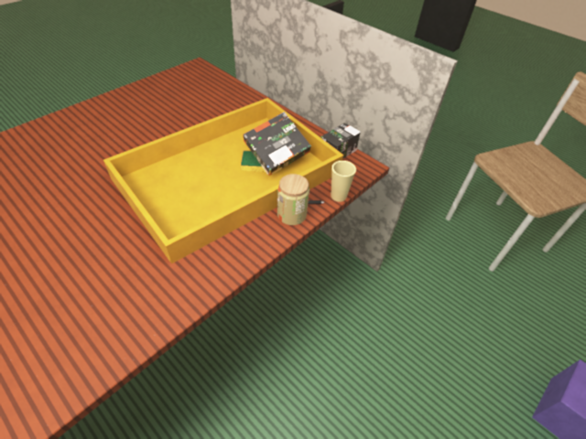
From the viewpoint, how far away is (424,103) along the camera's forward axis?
1.319 metres

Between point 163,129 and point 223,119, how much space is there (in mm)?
233

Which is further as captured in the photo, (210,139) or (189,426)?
(189,426)

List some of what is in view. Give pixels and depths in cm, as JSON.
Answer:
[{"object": "cup", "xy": [341, 181], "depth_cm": 110.8}, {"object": "box", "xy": [342, 139], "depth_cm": 126.4}, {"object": "jar", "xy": [293, 199], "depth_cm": 102.5}]

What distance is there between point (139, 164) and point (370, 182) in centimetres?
73.3

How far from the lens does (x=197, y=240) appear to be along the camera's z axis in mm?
1010

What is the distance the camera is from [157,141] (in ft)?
3.990

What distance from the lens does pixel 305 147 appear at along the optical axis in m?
1.215

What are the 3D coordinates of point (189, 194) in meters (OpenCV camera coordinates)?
(-0.313, -0.076, 1.169)

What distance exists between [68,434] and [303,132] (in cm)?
142.2

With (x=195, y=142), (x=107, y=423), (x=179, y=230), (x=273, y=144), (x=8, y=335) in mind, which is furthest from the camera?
(x=107, y=423)

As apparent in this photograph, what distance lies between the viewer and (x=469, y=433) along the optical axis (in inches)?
59.99

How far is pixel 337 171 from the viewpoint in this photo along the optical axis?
1.154 metres

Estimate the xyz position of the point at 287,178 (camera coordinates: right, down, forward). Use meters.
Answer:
(-0.014, -0.110, 1.049)

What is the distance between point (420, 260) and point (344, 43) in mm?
1195

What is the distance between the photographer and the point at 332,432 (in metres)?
1.506

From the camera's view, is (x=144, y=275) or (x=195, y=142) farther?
(x=195, y=142)

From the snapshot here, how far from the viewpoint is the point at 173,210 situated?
1122mm
